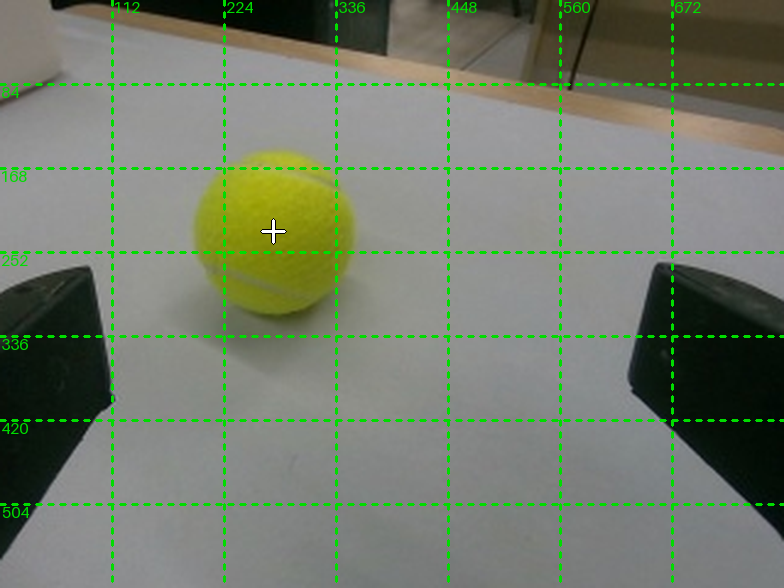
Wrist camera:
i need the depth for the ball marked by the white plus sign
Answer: 19.6cm
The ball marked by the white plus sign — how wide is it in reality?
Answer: 6.3cm
